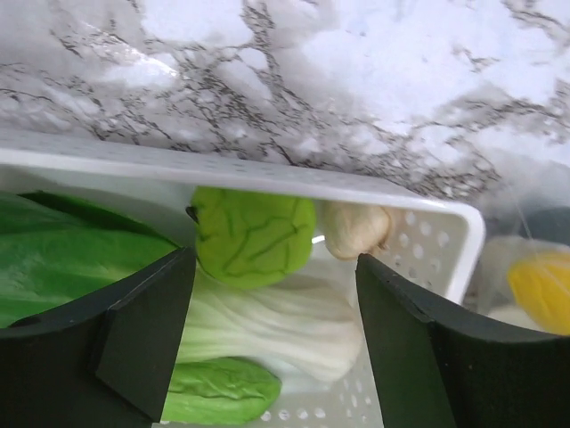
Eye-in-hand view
Are you pointing at the white basket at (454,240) closely enough that the miss is under 5 cm? Answer yes or no. Answer: no
L/R offset to the yellow fruit at (539,278) from the tips in cm? Answer: right by 15.3 cm
how much to nudge the hand left or right for the rounded green plastic toy fruit at (254,236)
Use cm. Answer: left by 1.0 cm
